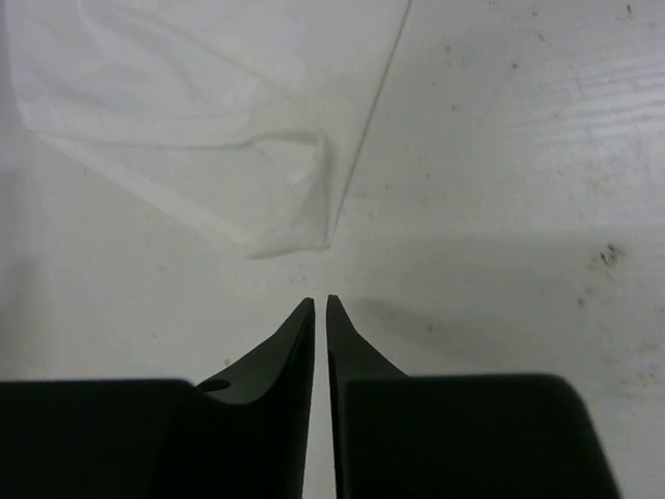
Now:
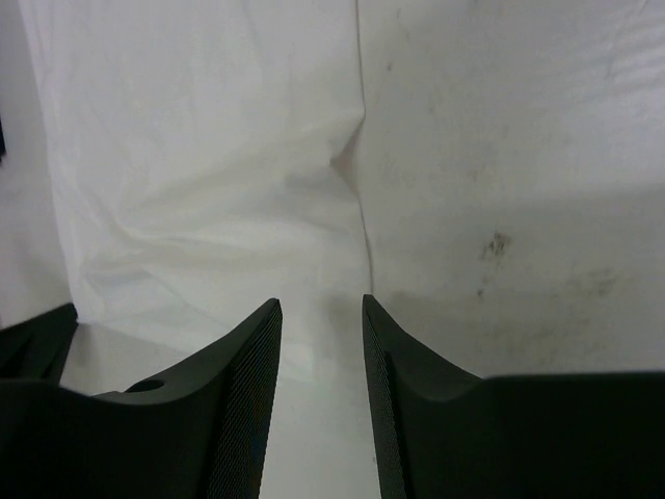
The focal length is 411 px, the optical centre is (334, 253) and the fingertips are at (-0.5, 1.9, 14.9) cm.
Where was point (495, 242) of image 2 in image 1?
[607, 253]
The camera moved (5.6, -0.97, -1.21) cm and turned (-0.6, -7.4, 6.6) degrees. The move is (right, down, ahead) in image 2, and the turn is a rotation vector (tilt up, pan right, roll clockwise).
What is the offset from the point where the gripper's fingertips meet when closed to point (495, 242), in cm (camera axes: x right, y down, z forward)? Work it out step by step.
In image 1: (607, 253)
Lens distortion: small
With the camera's turn undone = (607, 253) rotated by (0.6, 7.4, -6.6) degrees = (689, 211)
Parallax in x = 689 - 495 = 194 px
Pixels from centre = 689 - 334 = 355 px
Depth = (focal length * move right - pixels from centre * move ahead) / parallax = (411 * 5.6 - 355 * (-1.21)) / 194 = (2301.6 - (-429.55)) / 194 = 2731.15 / 194 = 14.1 cm
Right of the camera = (x - centre x) * depth / focal length = (495 - 334) * 14.1 / 411 = 5.5 cm
Down from the camera = (y - centre y) * depth / focal length = (242 - 253) * 14.1 / 411 = -0.4 cm
From the fingertips = (right, down, depth) - fingertips = (5.5, -0.4, 14.1) - (-0.5, 1.9, 14.9) = (6.0, -2.3, -0.8) cm
Is that point where the fingertips would close? no
